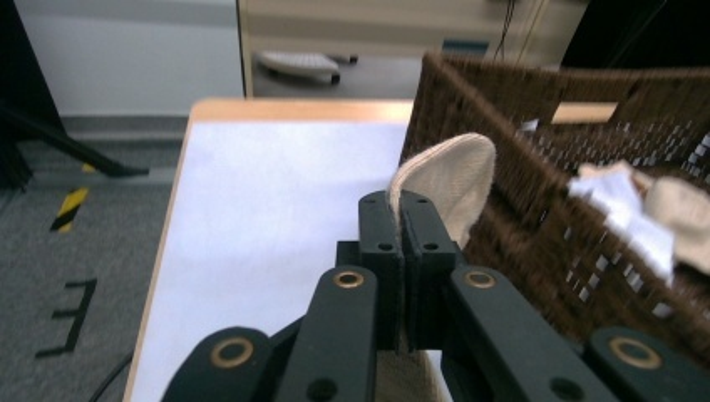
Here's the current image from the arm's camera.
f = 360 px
The camera is separated from the sock at (449, 180) by 140 millimetres.
Going straight from the sock at (449, 180) to the basket at (528, 205) covers 70 millimetres.
The depth of the basket at (528, 205) is 185 millimetres.
